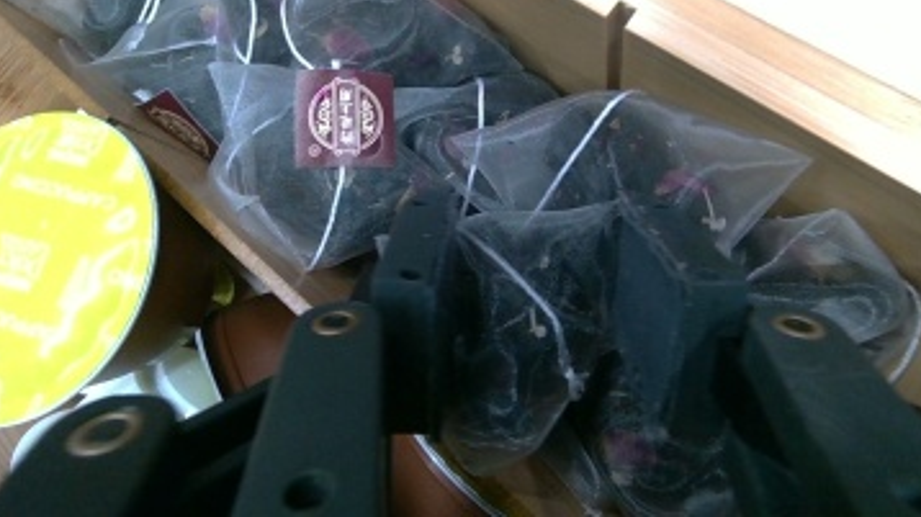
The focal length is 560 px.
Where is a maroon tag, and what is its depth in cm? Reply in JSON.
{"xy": [346, 117], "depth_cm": 11.3}
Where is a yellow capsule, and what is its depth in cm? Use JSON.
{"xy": [34, 261], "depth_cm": 9.2}
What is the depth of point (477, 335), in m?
0.084
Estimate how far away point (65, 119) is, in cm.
10.0
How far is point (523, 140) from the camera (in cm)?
10.9
